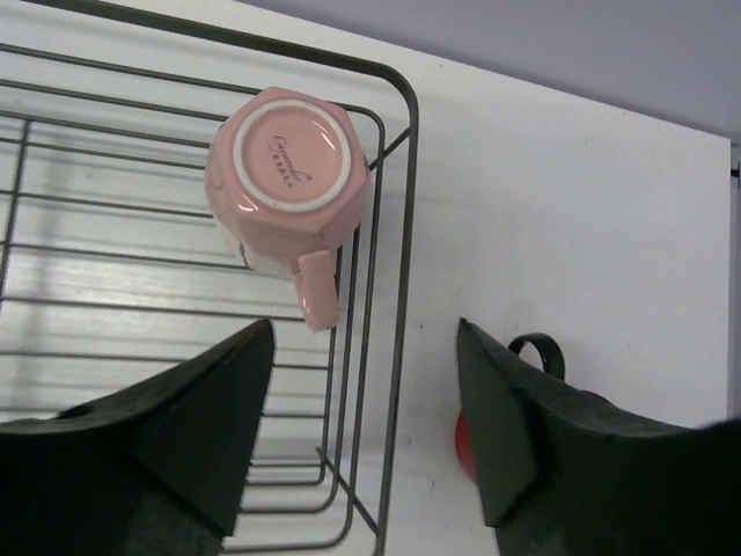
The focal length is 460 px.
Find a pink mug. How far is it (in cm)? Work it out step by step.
Position in the image: (286, 168)
Opposite edges: (205, 186), (358, 224)
Size in the image = √((358 - 205)² + (224 - 186)²) = 158 px
Physical size ≈ 7.0 cm
Distance from the camera = focal length × physical size / size in the image = 460 × 7.0 / 158 = 20.4 cm
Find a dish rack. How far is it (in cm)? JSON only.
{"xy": [101, 228], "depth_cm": 28.5}
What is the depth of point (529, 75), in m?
0.378
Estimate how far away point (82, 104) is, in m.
0.289
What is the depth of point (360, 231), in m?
0.327
